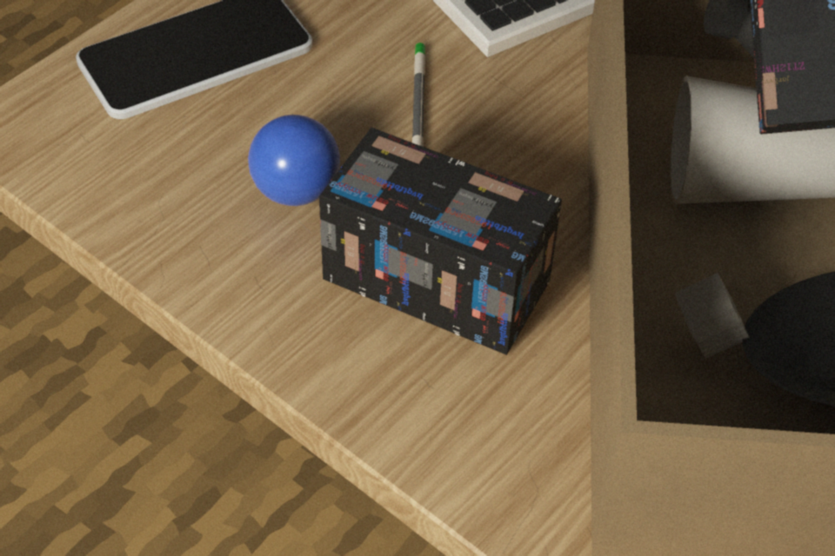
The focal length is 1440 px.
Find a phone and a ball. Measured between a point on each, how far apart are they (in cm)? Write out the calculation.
Phone: at (190, 54), depth ≈ 98.4 cm
Ball: at (293, 160), depth ≈ 86.6 cm
Difference in the image plane ≈ 11.5 cm
Depth difference = 98.4 - 86.6 = 11.8 cm
Total distance = √(difference in the image plane² + depth difference²) = √(11.5² + 11.8²) = 16.5 cm
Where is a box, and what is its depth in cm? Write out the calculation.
Position in the image: (438, 239)
Opposite edges: (323, 190), (548, 282)
Apparent size = √((548 - 323)² + (282 - 190)²) = 243 px
Physical size ≈ 14.6 cm
Distance from the camera = focal length · physical size / apparent size = 1440 · 14.6 / 243 = 86.5 cm
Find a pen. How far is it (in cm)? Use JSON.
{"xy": [418, 94], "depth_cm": 96.5}
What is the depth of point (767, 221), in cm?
90.5
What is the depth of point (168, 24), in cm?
100.2
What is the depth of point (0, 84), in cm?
222.3
